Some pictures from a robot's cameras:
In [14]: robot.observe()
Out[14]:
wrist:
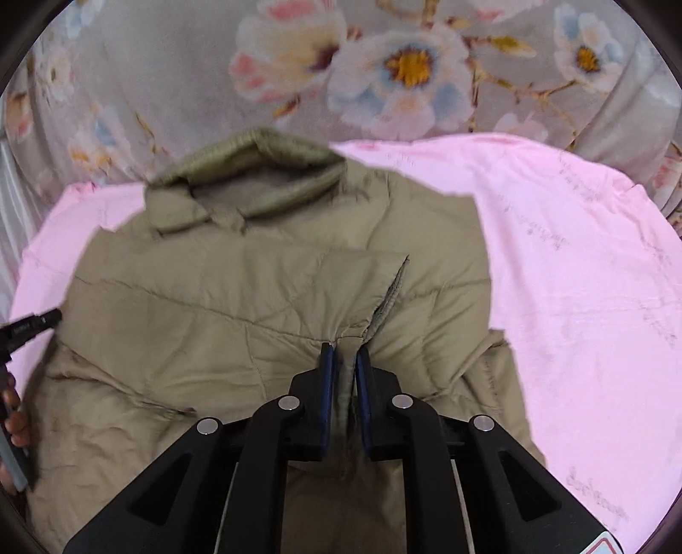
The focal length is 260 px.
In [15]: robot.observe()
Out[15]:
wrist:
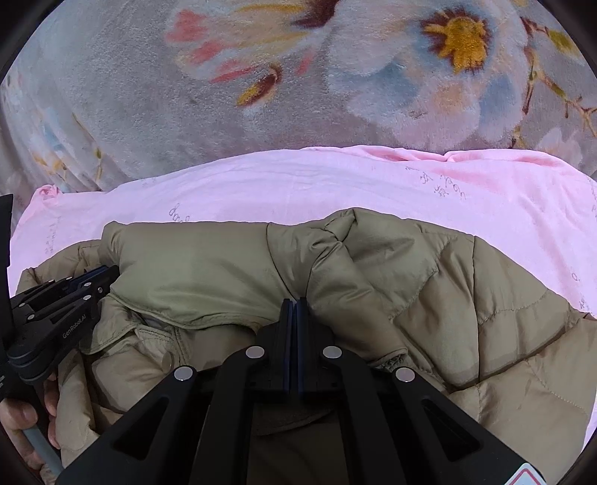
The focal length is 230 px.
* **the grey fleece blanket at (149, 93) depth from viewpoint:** 16.5 centimeters.
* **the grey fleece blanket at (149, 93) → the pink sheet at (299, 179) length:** 19.8 centimeters.
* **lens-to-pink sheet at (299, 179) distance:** 18.1 centimeters.
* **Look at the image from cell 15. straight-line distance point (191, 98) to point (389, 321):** 25.5 centimeters.
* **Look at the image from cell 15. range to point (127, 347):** 10.0 centimeters.
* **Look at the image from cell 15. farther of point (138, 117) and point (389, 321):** Point (138, 117).
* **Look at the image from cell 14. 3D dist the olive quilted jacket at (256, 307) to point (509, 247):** 22.8 centimeters.
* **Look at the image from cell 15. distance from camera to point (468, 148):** 18.8 centimeters.
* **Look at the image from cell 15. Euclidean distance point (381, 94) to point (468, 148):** 12.1 centimeters.
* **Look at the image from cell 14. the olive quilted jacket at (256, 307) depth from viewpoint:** 15.7 centimeters.
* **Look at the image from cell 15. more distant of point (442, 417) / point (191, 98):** Point (191, 98).
